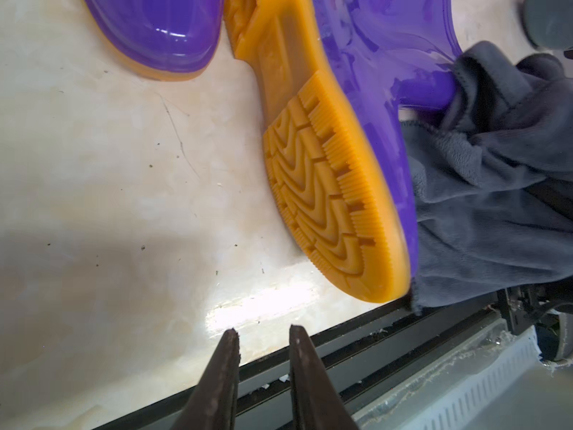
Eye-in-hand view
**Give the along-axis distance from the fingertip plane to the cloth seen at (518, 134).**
Approximately 12.1 cm

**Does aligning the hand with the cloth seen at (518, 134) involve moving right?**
Yes

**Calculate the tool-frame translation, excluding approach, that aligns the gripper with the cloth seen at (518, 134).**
Right by 19.3 cm, then up by 5.4 cm

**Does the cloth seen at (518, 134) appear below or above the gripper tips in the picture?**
Above

